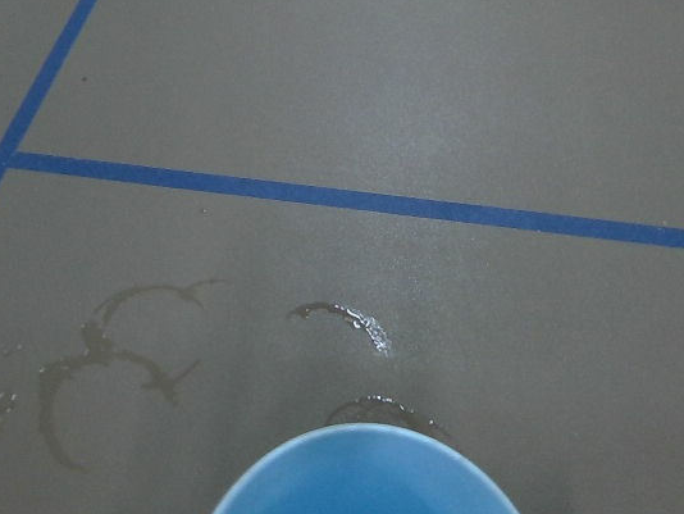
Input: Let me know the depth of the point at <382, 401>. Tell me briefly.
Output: 22cm or so.
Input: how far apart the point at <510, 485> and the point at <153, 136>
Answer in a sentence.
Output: It's about 22cm.
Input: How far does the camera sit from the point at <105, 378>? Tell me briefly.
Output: Looks like 22cm.
